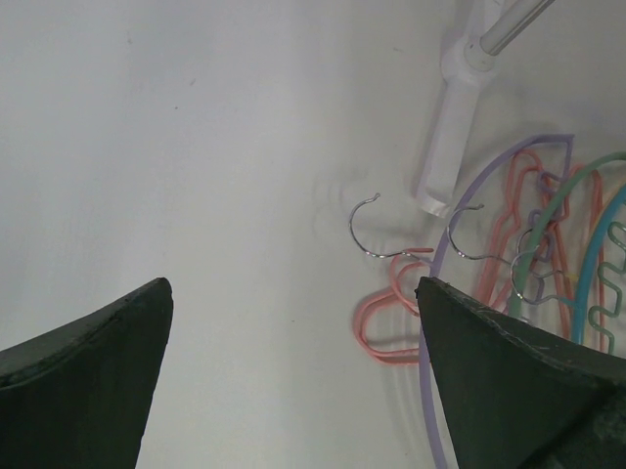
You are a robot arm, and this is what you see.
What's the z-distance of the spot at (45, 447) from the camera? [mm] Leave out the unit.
73
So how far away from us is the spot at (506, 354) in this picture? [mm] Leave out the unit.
88
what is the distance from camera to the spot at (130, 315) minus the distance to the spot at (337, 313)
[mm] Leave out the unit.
-265
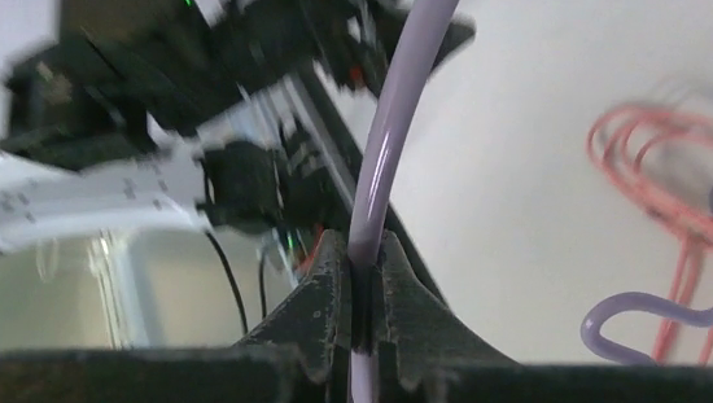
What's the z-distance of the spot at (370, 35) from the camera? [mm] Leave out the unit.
331
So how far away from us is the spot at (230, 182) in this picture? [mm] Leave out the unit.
530
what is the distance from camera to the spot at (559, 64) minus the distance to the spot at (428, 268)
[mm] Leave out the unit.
-74
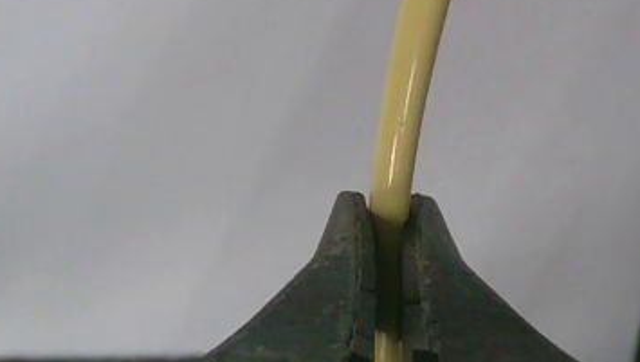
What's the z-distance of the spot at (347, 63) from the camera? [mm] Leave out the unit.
787
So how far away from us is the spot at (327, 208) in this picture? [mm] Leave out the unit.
821
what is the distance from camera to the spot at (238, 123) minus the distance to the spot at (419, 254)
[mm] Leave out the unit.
687
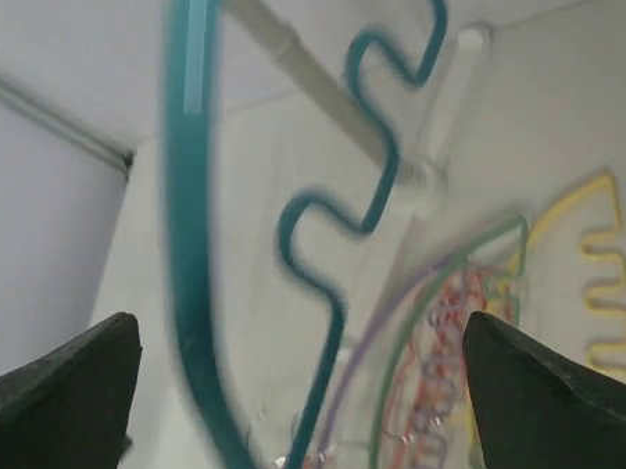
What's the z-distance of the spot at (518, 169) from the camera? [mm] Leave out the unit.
560
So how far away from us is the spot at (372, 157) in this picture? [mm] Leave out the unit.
565
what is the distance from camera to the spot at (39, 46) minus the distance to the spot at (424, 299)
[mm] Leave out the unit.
228
